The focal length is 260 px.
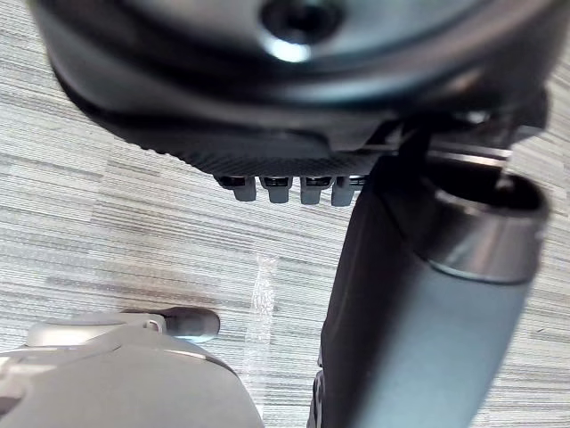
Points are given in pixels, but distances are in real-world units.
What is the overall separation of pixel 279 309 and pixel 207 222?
234 millimetres

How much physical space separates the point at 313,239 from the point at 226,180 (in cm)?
49.3

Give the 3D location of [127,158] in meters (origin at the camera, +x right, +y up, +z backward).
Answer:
(-0.315, 0.127, -0.501)

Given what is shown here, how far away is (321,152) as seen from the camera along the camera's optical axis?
0.203 feet

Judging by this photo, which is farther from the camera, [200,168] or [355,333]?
[200,168]

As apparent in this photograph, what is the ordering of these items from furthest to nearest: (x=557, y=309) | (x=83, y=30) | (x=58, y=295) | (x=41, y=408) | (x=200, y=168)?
(x=557, y=309), (x=58, y=295), (x=41, y=408), (x=200, y=168), (x=83, y=30)

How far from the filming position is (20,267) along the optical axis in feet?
1.457

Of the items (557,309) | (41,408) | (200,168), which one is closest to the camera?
(200,168)

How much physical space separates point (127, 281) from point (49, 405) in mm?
411

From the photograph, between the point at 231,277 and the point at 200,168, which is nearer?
the point at 200,168

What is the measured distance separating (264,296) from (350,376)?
51.2cm

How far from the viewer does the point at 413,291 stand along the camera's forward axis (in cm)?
4.8

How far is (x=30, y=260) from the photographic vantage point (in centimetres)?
44.9

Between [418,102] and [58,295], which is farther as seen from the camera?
[58,295]

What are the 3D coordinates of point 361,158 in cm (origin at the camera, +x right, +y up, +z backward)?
(1.6, 1.6, -6.2)

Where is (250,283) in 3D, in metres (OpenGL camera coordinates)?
(-0.092, -0.120, -0.546)

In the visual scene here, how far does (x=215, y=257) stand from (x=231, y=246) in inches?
1.42

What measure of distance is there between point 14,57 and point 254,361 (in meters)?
0.721

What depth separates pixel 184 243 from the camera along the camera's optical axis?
0.514 metres

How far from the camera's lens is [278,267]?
1.856 ft

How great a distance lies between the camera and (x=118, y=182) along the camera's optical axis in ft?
1.617

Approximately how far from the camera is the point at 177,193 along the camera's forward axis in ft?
1.703

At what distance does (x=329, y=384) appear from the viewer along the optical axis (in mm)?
66
